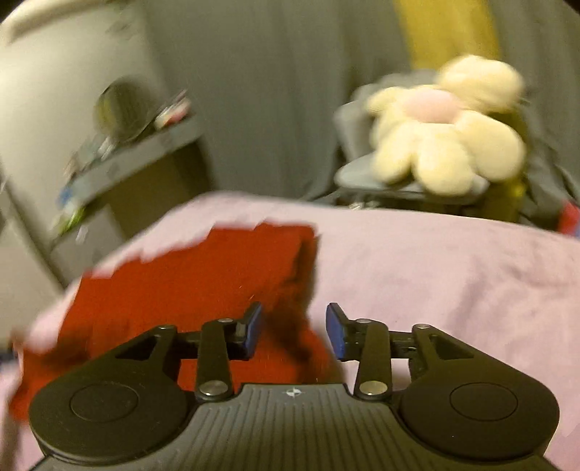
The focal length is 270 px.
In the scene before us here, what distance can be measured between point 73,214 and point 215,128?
1030 mm

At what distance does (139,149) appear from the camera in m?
1.320

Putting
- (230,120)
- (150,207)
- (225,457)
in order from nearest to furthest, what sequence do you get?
(225,457)
(230,120)
(150,207)

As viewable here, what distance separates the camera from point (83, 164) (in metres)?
1.250

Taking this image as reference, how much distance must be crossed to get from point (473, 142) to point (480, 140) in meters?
0.020

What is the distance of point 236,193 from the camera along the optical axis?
172.0 centimetres

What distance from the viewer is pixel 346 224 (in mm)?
414

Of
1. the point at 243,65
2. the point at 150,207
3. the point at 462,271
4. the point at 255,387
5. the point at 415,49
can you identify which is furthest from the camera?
the point at 150,207

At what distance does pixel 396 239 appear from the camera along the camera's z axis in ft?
1.128

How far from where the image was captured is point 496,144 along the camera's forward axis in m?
0.490

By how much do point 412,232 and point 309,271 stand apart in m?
0.152

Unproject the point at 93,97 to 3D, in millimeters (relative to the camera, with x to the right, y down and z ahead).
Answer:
(-1354, -999, 1228)

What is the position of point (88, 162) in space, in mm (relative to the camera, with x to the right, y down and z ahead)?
(-1255, -509, 1239)

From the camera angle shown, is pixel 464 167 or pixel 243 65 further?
pixel 243 65

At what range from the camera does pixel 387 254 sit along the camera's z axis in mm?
322

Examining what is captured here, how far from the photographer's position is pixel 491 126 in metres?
0.488

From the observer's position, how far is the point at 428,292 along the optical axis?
9.79 inches

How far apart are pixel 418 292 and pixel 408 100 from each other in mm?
643

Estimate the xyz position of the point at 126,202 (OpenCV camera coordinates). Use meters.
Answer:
(-1.170, -0.300, 1.610)

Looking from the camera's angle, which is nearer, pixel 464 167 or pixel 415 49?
pixel 464 167

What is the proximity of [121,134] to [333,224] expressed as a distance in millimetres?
1788

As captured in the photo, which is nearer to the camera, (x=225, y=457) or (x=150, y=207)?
(x=225, y=457)

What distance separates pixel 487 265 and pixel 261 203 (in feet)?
1.514
